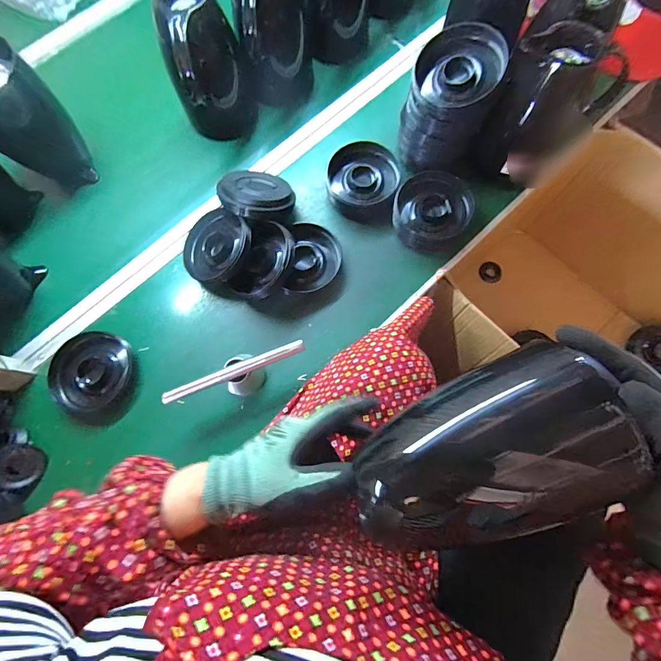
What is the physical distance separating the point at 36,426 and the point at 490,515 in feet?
2.081

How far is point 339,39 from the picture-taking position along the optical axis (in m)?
0.674

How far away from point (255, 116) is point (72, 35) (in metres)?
0.452

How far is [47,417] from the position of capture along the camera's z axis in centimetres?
55.3

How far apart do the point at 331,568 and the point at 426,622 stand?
3.17 inches

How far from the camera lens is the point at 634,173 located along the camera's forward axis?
856 millimetres

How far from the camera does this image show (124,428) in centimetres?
54.2

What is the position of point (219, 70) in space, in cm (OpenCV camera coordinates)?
(-18.2, -42.8, 59.0)

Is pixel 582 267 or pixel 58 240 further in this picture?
pixel 582 267

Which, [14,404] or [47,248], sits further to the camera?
[47,248]

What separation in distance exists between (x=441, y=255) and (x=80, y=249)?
62.1cm

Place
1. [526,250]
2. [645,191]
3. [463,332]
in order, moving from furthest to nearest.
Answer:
[526,250] > [645,191] > [463,332]

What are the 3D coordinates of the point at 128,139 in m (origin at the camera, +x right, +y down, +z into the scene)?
(-0.375, -0.355, 0.665)

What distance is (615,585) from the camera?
0.268 meters

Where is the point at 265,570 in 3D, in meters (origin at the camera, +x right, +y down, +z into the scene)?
(-0.049, 0.180, 0.269)

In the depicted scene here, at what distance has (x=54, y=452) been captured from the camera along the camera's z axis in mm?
537

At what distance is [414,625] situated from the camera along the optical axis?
262 mm

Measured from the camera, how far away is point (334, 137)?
0.664 metres

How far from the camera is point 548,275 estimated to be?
1123 millimetres

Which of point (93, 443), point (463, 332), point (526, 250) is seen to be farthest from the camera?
point (526, 250)

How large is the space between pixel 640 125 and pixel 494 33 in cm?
159.5

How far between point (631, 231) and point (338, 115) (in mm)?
806
